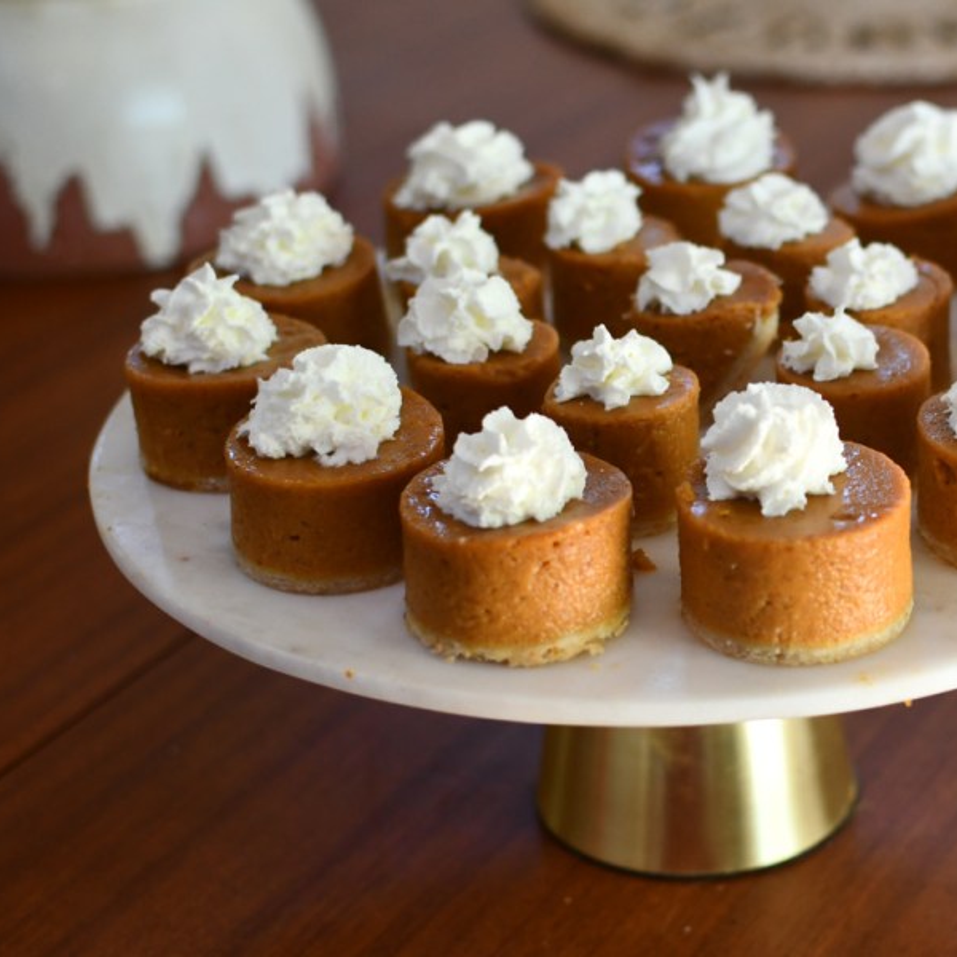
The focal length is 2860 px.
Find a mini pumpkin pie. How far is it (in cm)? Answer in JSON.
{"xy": [793, 536], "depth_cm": 63.2}
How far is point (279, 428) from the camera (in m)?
0.670
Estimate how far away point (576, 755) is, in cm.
74.7
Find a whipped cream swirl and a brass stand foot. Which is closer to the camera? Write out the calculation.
Whipped cream swirl: at (326, 407), depth ≈ 66.7 cm
Brass stand foot: at (697, 793), depth ≈ 73.5 cm
Comparison: 66.7 < 73.5
Closer: whipped cream swirl
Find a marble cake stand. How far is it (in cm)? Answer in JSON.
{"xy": [672, 693], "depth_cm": 62.0}
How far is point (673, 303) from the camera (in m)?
0.738
